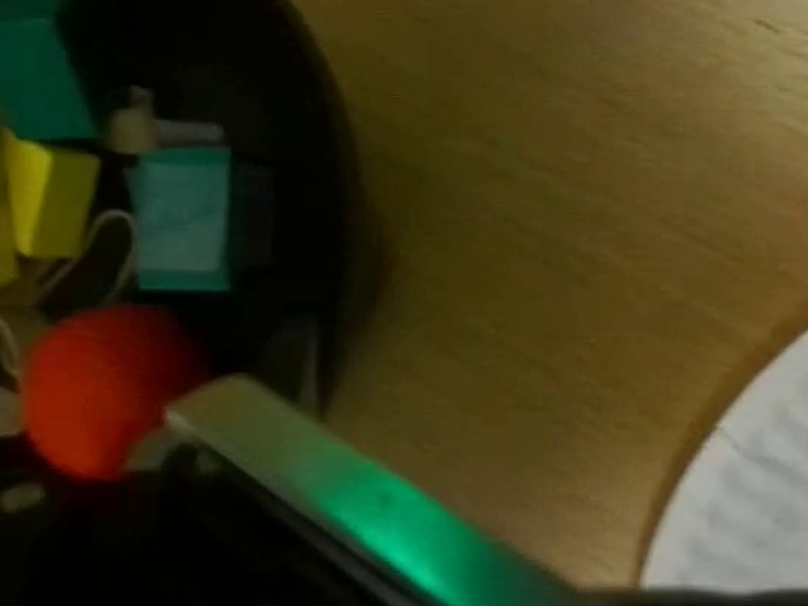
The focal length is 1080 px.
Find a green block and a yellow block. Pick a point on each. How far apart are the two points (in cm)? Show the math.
Green block: pixel (42, 27), depth ~ 25.5 cm
Yellow block: pixel (49, 175), depth ~ 27.0 cm
Difference in the image plane ~ 3.5 cm
Depth difference = 27.0 - 25.5 = 1.5 cm
Total distance = sqrt(difference in the image plane**2 + depth difference**2) = sqrt(3.5**2 + 1.5**2) = 3.8 cm
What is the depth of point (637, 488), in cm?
26.8
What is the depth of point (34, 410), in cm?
25.9
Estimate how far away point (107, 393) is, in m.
0.250
